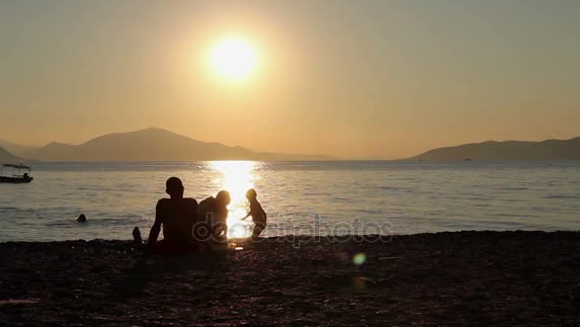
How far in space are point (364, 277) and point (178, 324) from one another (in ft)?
14.4

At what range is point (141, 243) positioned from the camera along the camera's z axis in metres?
14.4

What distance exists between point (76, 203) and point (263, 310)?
1693 inches

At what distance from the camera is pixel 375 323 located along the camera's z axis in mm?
7194

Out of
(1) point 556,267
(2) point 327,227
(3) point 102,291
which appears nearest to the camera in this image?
(3) point 102,291

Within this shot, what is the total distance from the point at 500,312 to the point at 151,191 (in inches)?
2447

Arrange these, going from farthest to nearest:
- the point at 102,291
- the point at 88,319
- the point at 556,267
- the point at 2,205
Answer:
the point at 2,205
the point at 556,267
the point at 102,291
the point at 88,319

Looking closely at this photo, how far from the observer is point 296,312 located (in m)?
7.87

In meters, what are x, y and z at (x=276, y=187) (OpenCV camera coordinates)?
(-1.83, 3.38, 79.05)

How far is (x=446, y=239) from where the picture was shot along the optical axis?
55.1ft

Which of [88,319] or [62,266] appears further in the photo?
[62,266]

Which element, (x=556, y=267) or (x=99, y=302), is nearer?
(x=99, y=302)

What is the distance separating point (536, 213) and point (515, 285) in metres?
28.5

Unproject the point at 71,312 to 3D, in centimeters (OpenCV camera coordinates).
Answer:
(-297, 202, 772)

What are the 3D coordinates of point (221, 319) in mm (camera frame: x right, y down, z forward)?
(-903, 2047, 7460)

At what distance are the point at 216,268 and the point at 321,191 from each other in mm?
55475

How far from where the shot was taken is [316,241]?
1669cm

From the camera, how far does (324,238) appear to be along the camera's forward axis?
1764 cm

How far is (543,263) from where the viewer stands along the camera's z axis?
39.0 feet

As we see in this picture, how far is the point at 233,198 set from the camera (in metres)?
60.0

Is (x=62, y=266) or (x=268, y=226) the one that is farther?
(x=268, y=226)

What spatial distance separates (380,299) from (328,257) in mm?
4591

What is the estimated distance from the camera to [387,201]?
47.7 m
